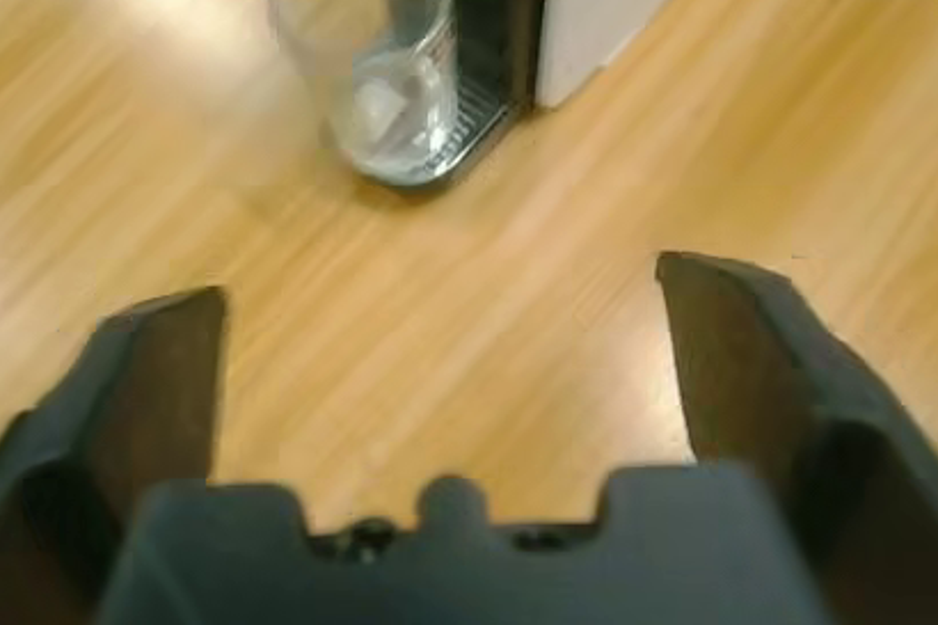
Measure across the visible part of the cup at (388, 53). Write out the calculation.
Real span ≈ 6.8 cm
Opposite edges: (290, 57), (455, 51)
Span in the image = √((455 - 290)² + (57 - 51)²) = 165 px
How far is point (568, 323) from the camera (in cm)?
33.6
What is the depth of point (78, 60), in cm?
40.1
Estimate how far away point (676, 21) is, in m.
0.384
